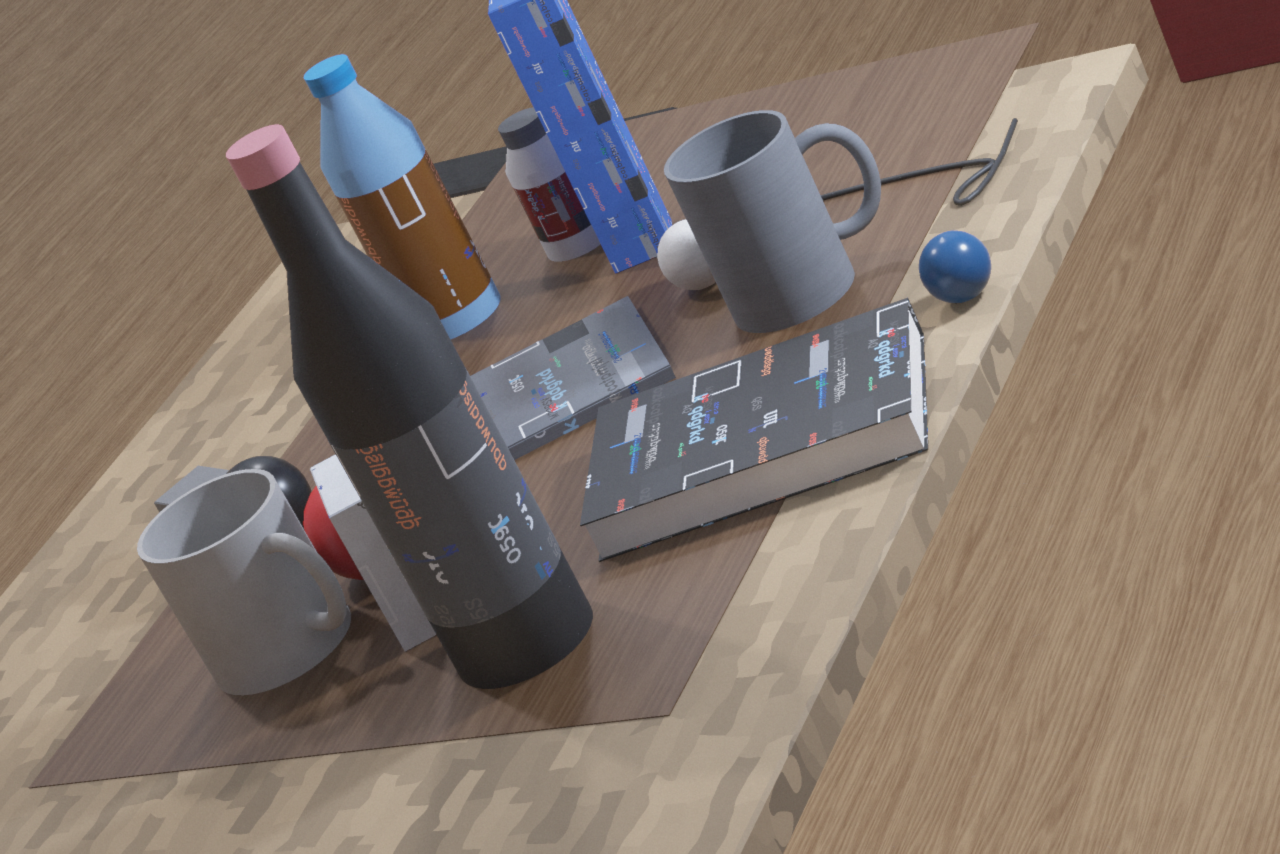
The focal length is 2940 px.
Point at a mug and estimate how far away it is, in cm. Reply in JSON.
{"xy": [245, 582], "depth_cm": 154.6}
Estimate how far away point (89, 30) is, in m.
6.501
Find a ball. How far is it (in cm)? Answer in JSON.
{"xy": [955, 266], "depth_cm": 159.1}
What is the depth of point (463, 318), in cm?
186.5
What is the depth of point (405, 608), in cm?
153.7
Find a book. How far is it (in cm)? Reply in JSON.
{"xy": [757, 430], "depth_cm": 153.5}
